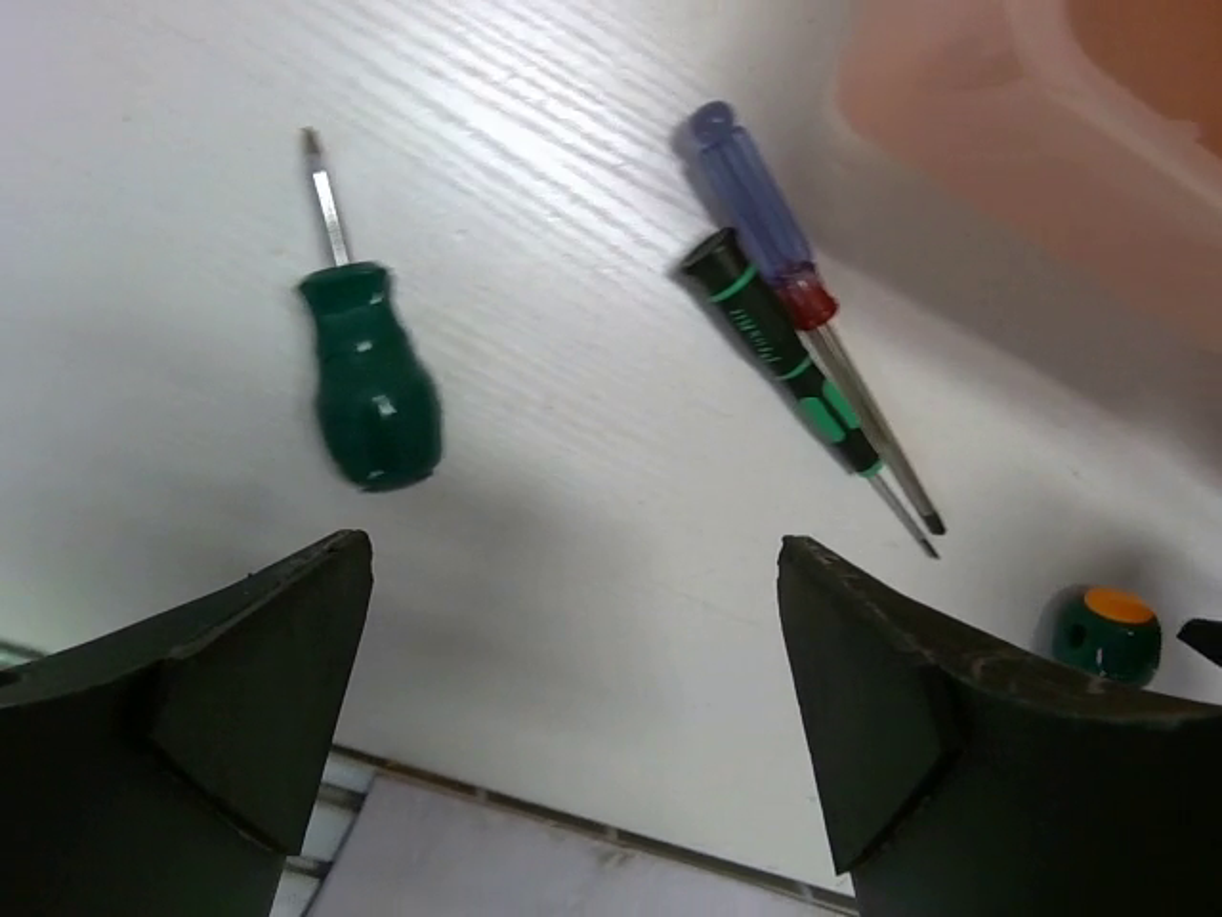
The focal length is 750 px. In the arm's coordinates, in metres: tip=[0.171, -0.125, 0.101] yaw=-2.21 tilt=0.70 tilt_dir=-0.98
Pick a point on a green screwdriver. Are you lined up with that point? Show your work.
Green screwdriver: at (736, 291)
Going straight down, the gripper lands at: (504, 454)
Gap right in the image: about 0.068 m
Gap up in the image: about 0.049 m
Image right, in the arm's axes = (cos(yaw), sin(yaw)) = (cos(-2.21), sin(-2.21)) = (-0.597, -0.803)
Image up, in the arm's axes = (-sin(yaw), cos(yaw)) = (0.803, -0.597)
Move = gap right * image right + gap up * image up = 0.068 * (-0.597, -0.803) + 0.049 * (0.803, -0.597) = (-0.001, -0.084) m
Goal = tip + move = (0.171, -0.125) + (-0.001, -0.084) = (0.170, -0.209) m
Distance to move = sqrt((-0.001)^2 + (-0.084)^2) = 0.084 m
Lined up (within 0.02 m)? 0.084 >= 0.02, so no
